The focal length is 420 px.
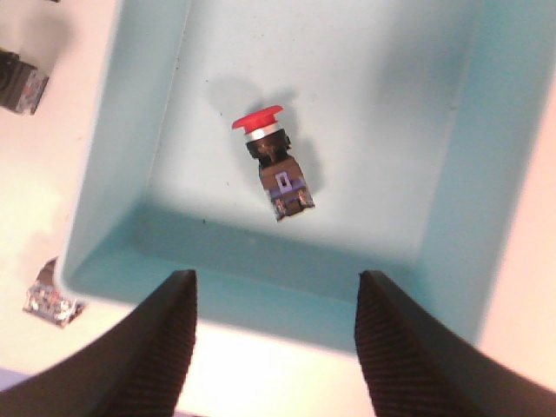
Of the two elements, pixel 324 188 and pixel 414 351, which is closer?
pixel 414 351

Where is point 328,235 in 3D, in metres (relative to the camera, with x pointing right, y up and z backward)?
(0.038, -0.029, -0.337)

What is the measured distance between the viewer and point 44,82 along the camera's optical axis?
1.092ft

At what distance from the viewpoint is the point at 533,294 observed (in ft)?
1.136

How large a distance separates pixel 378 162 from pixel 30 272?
11.41 inches

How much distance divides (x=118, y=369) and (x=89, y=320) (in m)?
0.314

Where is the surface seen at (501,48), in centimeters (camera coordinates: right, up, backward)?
(14.5, 10.0, -28.3)

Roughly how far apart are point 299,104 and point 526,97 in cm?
15.3

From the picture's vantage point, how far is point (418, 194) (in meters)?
0.334

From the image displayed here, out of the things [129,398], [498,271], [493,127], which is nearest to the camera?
[129,398]

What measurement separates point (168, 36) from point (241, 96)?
67 mm

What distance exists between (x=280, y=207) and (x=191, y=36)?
0.495 ft

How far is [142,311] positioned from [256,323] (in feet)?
0.569

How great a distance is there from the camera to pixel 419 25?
32.5 centimetres

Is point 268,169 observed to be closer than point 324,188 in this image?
Yes

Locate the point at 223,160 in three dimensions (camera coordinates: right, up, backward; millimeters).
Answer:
(-45, 31, -333)

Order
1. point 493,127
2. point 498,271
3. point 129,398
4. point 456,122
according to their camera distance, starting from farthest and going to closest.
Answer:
point 456,122
point 493,127
point 498,271
point 129,398

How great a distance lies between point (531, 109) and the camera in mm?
237

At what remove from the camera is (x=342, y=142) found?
0.332 meters

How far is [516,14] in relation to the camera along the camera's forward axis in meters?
0.273

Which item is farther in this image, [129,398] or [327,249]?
[327,249]

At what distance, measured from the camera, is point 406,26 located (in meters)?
0.325

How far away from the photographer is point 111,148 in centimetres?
26.1
